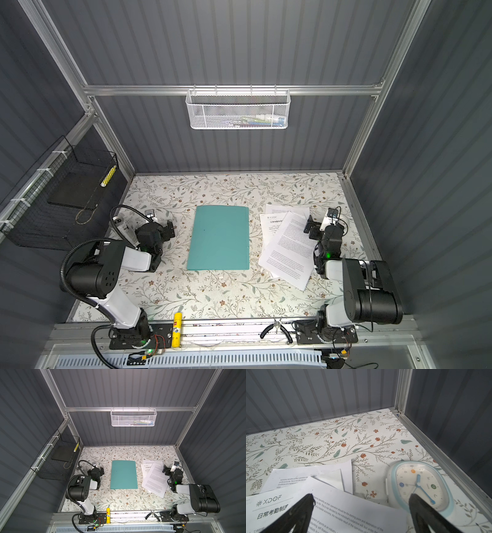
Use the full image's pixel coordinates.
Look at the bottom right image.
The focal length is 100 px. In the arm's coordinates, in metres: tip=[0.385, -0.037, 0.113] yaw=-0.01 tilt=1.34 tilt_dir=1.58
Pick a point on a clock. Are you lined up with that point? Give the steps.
Clock: pixel (419, 486)
Going straight down, the gripper lands at: (365, 527)
Error right in the picture ≈ 0.095 m
Error up in the picture ≈ 0.042 m
Picture right, in the arm's axes = (cos(yaw), sin(yaw)) = (cos(-0.01), sin(-0.01)) = (1.000, -0.010)
Picture up, in the arm's axes = (-sin(yaw), cos(yaw)) = (0.010, 1.000)
Move = error right · picture right + error up · picture up = 0.095 · (1.000, -0.010) + 0.042 · (0.010, 1.000) = (0.095, 0.041) m
New position = tip + move = (0.385, -0.037) + (0.095, 0.041) = (0.480, 0.004) m
Length of the move = √(0.095² + 0.041²) = 0.103 m
Lined up (within 0.02 m)? 0.103 ≥ 0.02, so no
